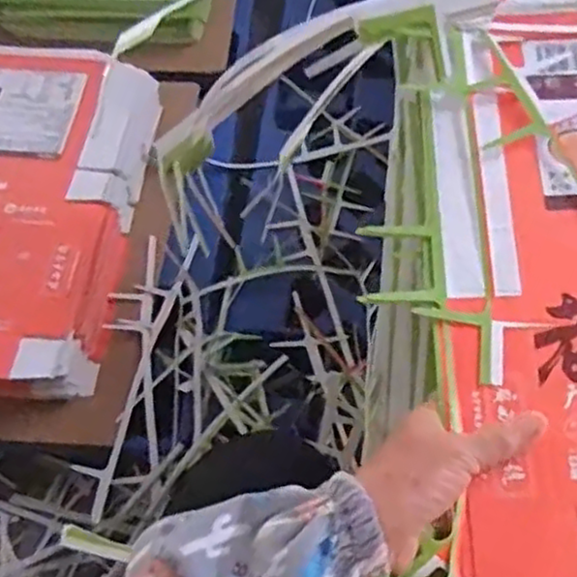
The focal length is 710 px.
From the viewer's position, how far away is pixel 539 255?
0.451m

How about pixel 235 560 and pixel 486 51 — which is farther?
pixel 486 51

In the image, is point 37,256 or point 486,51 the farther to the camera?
point 37,256

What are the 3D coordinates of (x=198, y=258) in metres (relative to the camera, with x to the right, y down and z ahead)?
(-0.113, -0.038, 0.923)

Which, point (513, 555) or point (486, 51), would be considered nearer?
point (513, 555)

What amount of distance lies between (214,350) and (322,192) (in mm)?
277

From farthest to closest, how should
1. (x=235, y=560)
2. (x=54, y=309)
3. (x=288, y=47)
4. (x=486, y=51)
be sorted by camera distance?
(x=54, y=309), (x=288, y=47), (x=486, y=51), (x=235, y=560)

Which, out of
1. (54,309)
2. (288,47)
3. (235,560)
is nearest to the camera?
(235,560)

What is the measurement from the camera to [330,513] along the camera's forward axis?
358 millimetres

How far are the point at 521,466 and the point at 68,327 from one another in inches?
21.50

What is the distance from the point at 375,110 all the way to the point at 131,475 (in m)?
0.617

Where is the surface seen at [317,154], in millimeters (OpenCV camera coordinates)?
(42, -189, 1004)

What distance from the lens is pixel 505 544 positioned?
38.7 centimetres

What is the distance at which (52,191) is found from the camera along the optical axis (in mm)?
881

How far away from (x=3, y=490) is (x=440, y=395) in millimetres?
725

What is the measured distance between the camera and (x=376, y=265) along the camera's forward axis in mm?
865

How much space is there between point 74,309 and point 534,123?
535 mm

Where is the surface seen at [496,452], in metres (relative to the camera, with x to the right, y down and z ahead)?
(0.116, 0.091, 0.388)

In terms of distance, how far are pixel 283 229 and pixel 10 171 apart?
34.1cm

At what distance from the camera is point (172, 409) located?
819mm

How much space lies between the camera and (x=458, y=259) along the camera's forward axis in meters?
0.455

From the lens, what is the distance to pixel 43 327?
0.791 metres

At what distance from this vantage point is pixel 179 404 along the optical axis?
0.820m
